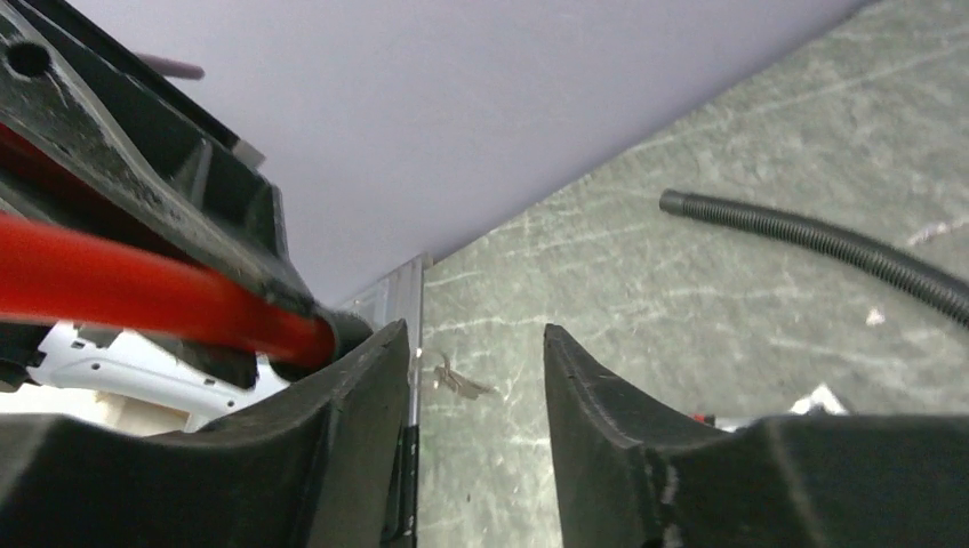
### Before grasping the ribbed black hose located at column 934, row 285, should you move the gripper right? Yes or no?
Yes

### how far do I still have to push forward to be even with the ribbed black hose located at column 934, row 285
About 4.8 inches.

